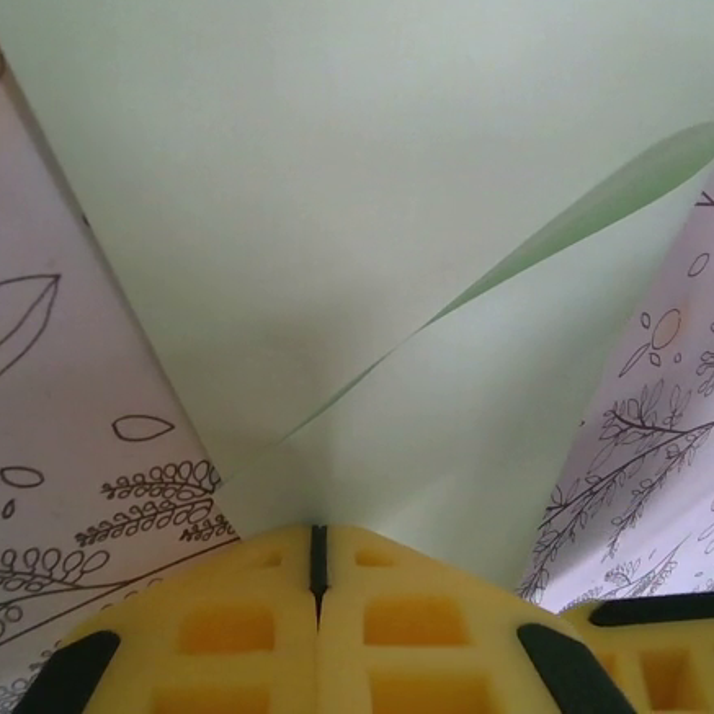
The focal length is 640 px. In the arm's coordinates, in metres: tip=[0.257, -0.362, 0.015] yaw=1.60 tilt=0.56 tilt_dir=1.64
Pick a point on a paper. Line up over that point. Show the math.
Paper: at (307, 129)
Where the gripper would land: (311, 549)
Error right in the picture ≈ -0.001 m
Error up in the picture ≈ 0.060 m
Picture right, in the arm's axes = (cos(yaw), sin(yaw)) = (cos(1.60), sin(1.60)) = (-0.029, 1.000)
Picture up, in the arm's axes = (-sin(yaw), cos(yaw)) = (-1.000, -0.029)
Move = error right * picture right + error up * picture up = -0.001 * (-0.029, 1.000) + 0.060 * (-1.000, -0.029) = (-0.060, -0.003) m
Goal = tip + move = (0.257, -0.362) + (-0.060, -0.003) = (0.197, -0.365) m
Distance to move = sqrt((-0.060)^2 + (-0.003)^2) = 0.060 m
Lined up already (within 0.02 m)? 0.060 >= 0.02, so no
